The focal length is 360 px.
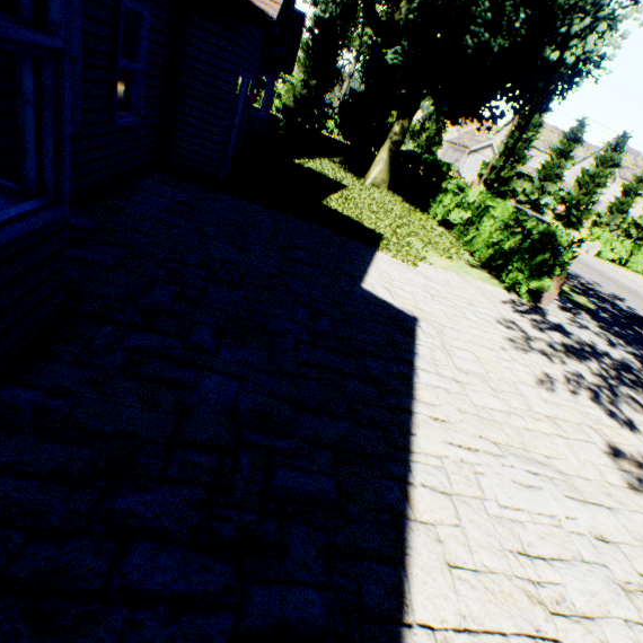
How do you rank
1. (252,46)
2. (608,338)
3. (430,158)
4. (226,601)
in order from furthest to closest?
(430,158) > (608,338) > (252,46) > (226,601)

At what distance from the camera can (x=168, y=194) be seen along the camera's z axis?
6.61 meters

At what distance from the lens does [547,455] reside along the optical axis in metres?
3.99

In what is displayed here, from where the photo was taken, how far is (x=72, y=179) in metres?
4.77

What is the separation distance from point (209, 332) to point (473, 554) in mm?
2945

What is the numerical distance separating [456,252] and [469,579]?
985 cm

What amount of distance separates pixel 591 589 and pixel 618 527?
3.35ft

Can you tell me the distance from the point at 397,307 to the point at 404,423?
8.96 feet

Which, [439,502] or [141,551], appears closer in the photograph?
[141,551]

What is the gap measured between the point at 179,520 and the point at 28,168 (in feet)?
8.21

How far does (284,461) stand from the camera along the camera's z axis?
273cm

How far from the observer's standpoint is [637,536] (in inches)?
134

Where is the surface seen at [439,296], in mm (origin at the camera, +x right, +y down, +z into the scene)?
(2351, -511, 7199)

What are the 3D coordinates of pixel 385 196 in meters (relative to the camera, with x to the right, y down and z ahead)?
(2.82, -5.52, 15.91)

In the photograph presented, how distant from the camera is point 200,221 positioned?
19.9 ft

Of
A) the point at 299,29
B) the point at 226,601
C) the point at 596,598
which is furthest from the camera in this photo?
the point at 299,29

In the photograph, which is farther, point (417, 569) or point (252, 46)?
point (252, 46)

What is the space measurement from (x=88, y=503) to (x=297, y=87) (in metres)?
24.1

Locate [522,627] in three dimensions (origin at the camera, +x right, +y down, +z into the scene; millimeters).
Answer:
(1285, 1954, 2325)

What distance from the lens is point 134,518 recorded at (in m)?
2.06

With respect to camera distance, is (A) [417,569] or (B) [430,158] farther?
(B) [430,158]

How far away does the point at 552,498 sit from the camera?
135 inches

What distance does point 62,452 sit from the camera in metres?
2.22
